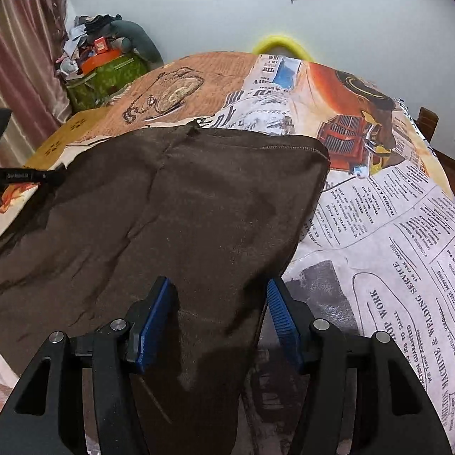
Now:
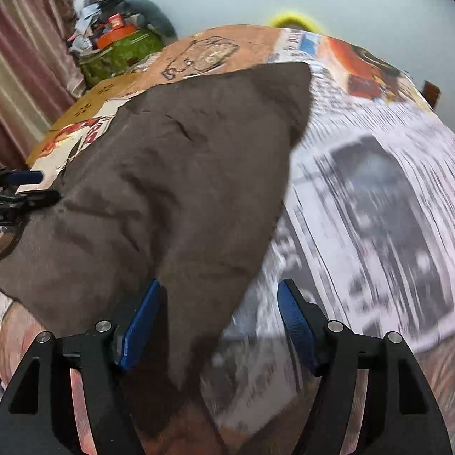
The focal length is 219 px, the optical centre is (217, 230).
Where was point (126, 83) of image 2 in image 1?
[94, 121]
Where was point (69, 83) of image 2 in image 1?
[56, 106]
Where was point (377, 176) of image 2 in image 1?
hidden
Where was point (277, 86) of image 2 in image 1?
[191, 173]
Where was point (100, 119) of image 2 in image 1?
hidden
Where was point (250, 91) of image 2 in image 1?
[158, 181]
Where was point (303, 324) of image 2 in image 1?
on the gripper
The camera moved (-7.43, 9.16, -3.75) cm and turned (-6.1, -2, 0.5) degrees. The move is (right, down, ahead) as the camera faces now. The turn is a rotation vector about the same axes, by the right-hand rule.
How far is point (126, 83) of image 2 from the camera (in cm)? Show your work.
In image 1: (94, 121)
Lens distortion: too large to triangulate
Estimated depth ≈ 60.9 cm
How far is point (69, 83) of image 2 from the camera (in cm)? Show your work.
In image 1: (56, 106)
Lens distortion: too large to triangulate
Estimated depth ≈ 114.1 cm
